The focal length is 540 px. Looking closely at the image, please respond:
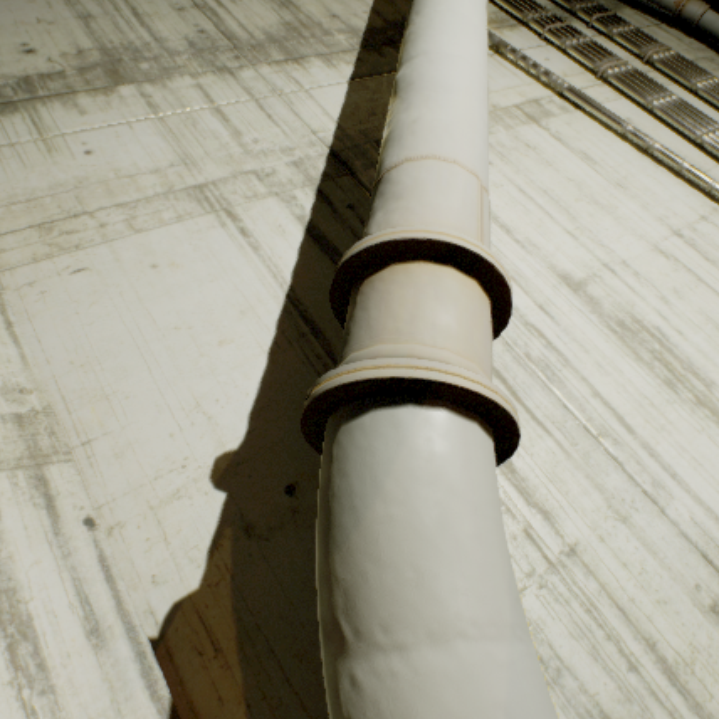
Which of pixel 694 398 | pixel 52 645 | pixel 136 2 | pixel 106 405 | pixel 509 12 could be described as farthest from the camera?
pixel 509 12

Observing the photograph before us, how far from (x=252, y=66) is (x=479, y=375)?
13.8ft

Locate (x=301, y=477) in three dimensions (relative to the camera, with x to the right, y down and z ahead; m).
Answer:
(-0.27, 0.55, 2.56)

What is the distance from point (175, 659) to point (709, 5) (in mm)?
8310

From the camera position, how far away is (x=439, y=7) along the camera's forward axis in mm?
2821

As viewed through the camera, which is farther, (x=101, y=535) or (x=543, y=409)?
(x=543, y=409)

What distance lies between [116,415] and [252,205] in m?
1.67

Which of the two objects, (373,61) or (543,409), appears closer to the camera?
(543,409)

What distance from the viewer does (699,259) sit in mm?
3988

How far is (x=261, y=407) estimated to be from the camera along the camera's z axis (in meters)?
2.74

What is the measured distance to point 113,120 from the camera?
3.83 meters

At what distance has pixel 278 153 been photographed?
3.91 meters

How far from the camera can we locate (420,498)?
49.8 inches

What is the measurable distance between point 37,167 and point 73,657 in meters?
2.92

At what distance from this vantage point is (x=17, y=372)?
8.49ft

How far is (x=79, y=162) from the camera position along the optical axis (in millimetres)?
3532

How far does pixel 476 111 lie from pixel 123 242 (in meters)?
2.15

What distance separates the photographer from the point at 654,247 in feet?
13.1

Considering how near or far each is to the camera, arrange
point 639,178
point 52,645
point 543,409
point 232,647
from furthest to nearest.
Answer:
point 639,178 → point 543,409 → point 232,647 → point 52,645

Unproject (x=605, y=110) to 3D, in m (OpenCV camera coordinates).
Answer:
(2.28, -2.31, 4.80)

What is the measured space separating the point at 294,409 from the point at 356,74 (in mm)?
3447

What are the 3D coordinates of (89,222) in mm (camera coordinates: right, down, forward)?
(-1619, -832, 3250)

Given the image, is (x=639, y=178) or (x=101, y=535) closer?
(x=101, y=535)
